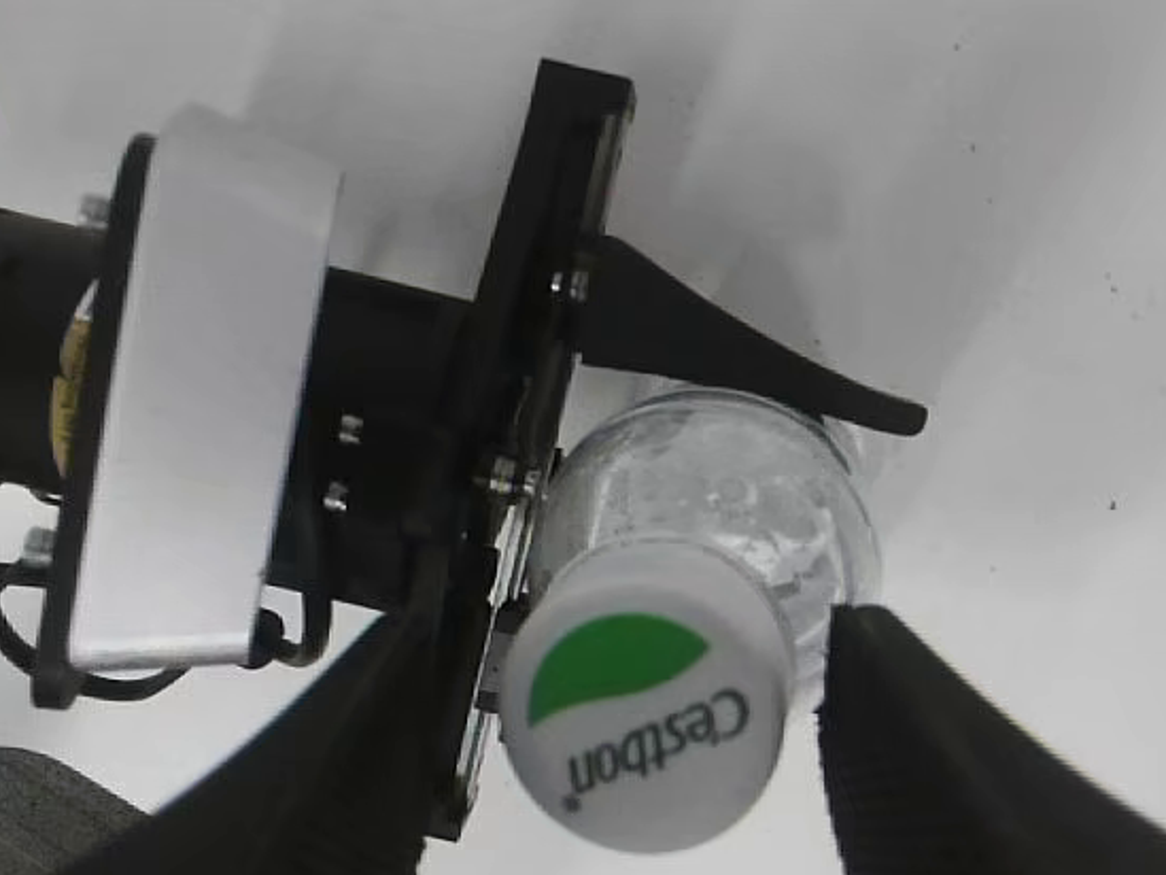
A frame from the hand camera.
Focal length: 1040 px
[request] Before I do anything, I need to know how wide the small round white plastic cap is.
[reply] 1.2 inches.
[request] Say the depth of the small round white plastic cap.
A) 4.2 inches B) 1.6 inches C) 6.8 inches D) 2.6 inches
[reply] A) 4.2 inches
